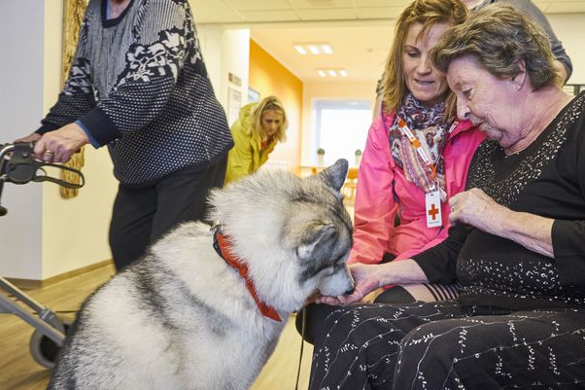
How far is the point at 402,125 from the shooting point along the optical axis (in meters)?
1.79

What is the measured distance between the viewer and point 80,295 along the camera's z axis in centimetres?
397

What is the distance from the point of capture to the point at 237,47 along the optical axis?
785 cm

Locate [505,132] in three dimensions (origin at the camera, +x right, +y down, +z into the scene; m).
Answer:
(0.58, -0.17, 1.35)

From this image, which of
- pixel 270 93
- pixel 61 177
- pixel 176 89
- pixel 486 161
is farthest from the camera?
pixel 270 93

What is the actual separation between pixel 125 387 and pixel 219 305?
290 millimetres

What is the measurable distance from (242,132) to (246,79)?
411 cm

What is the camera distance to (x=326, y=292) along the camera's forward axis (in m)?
1.35

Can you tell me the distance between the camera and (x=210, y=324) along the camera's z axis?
4.12ft

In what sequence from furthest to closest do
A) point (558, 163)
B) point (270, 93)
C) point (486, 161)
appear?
point (270, 93) → point (486, 161) → point (558, 163)

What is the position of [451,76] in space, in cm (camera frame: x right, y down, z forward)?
(45, -33, 140)

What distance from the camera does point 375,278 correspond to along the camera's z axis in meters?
1.54

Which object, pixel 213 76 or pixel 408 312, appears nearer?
pixel 408 312

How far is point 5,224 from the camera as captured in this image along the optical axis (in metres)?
4.09

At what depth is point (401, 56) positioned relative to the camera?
1.79 meters

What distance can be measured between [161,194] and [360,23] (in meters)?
5.59

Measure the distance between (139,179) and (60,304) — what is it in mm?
2213

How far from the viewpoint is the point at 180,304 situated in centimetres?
127

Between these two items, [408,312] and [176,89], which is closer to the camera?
[408,312]

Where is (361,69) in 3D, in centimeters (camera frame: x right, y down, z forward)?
(185, -338, 1346)

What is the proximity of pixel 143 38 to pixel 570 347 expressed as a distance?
1549mm

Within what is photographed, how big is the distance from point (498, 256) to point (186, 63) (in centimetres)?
128

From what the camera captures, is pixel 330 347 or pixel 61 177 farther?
pixel 61 177
